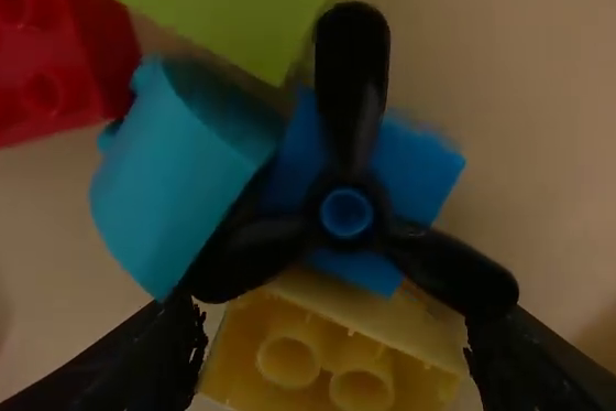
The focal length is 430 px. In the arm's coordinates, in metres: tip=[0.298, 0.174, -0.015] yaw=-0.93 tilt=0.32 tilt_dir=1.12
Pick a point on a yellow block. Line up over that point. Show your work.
Yellow block: at (323, 336)
Spot straight below the gripper: (328, 309)
Gap right in the image ~ 0.001 m
Gap up in the image ~ 0.001 m
Image right, in the arm's axes = (cos(yaw), sin(yaw)) = (cos(-0.93), sin(-0.93)) = (0.598, -0.802)
Image up, in the arm's axes = (-sin(yaw), cos(yaw)) = (0.802, 0.598)
Move = gap right * image right + gap up * image up = 0.001 * (0.598, -0.802) + 0.001 * (0.802, 0.598) = (0.001, 0.000) m
Target = tip + move = (0.298, 0.174) + (0.001, 0.000) = (0.299, 0.174) m
Distance to move = sqrt(0.001**2 + 0.000**2) = 0.001 m
Lined up to begin with (within 0.02 m)? 0.001 < 0.02, so yes
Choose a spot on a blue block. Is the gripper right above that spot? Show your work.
Blue block: at (421, 170)
Spot straight below the gripper: (328, 309)
Gap right in the image ~ 0.019 m
Gap up in the image ~ 0.033 m
Image right, in the arm's axes = (cos(yaw), sin(yaw)) = (cos(-0.93), sin(-0.93)) = (0.598, -0.802)
Image up, in the arm's axes = (-sin(yaw), cos(yaw)) = (0.802, 0.598)
Move = gap right * image right + gap up * image up = 0.019 * (0.598, -0.802) + 0.033 * (0.802, 0.598) = (0.038, 0.004) m
Target = tip + move = (0.298, 0.174) + (0.038, 0.004) = (0.336, 0.178) m
Distance to move = sqrt(0.038**2 + 0.004**2) = 0.038 m
Lined up (within 0.02 m)? 0.038 >= 0.02, so no
